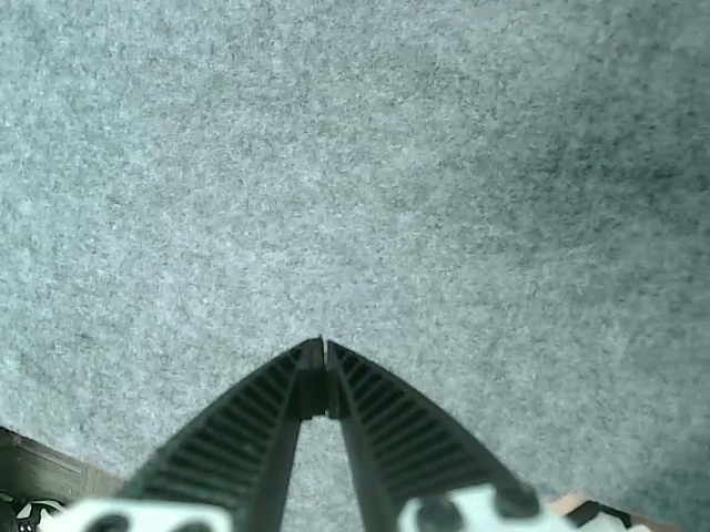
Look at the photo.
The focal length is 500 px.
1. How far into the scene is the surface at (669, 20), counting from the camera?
About 8.1 in
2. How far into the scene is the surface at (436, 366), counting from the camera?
About 9.8 in
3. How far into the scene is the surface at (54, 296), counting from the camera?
About 11.4 in
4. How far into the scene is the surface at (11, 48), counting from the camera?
About 10.8 in
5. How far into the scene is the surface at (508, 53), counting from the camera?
About 8.7 in
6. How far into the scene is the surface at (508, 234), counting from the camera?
About 9.1 in
